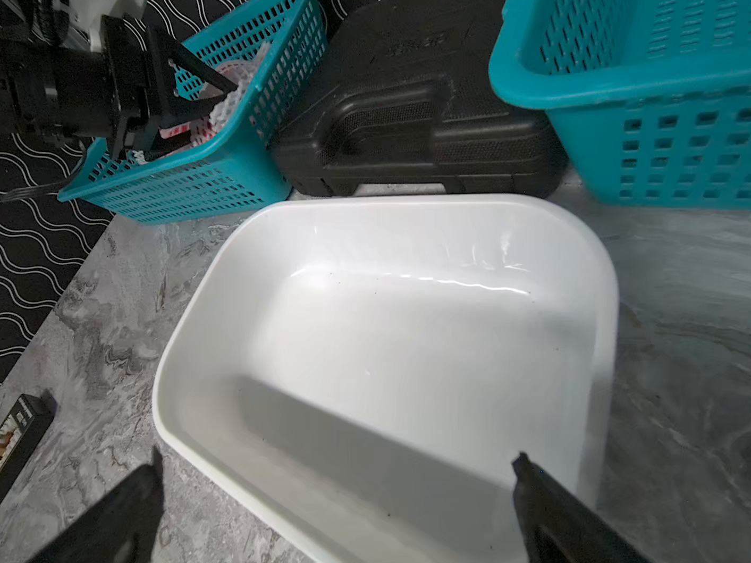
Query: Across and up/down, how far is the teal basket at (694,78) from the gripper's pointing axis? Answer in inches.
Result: In the gripper frame, pointing the fingers straight at the teal basket at (694,78) calls for a shift of 4.2 in to the right and 3.6 in up.
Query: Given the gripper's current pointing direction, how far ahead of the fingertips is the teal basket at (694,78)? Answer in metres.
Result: Something like 0.060 m.
